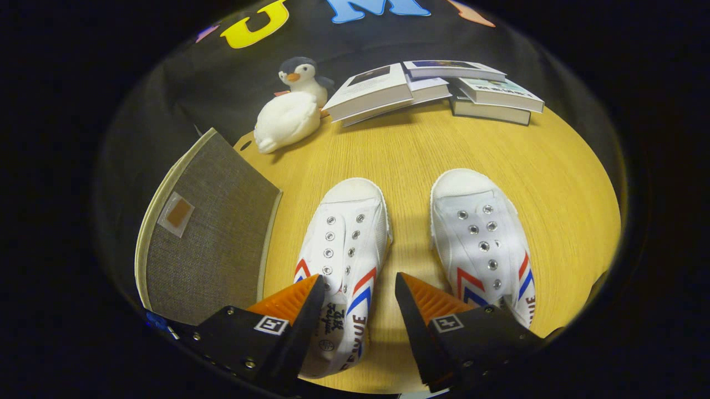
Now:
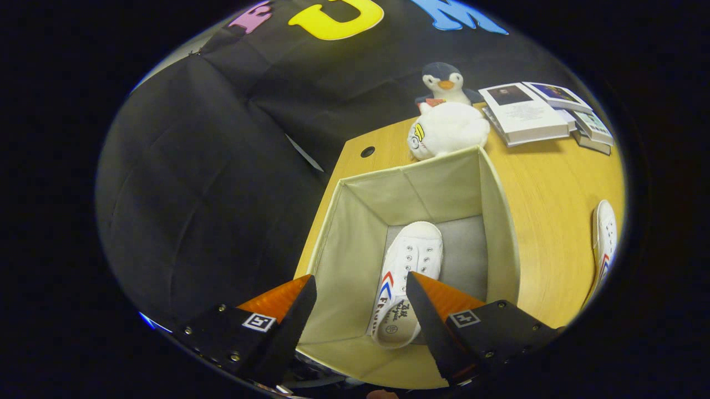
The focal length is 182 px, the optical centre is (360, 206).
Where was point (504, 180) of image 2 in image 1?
[315, 158]
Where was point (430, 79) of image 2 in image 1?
[281, 74]
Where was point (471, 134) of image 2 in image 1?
[290, 118]
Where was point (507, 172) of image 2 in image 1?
[324, 150]
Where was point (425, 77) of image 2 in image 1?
[279, 74]
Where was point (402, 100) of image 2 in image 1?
hidden
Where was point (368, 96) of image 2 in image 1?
[258, 93]
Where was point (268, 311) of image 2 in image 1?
on the gripper
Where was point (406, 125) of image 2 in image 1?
hidden
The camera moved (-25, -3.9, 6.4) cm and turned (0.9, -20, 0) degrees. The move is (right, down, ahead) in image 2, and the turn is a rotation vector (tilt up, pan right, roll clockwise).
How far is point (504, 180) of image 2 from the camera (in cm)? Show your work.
Match in image 1: (315, 158)
Lens distortion: too large to triangulate
Depth by eye ≈ 27.0 cm
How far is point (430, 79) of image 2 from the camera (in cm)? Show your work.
Match in image 1: (281, 74)
Lens distortion: too large to triangulate
Depth by eye ≈ 30.8 cm
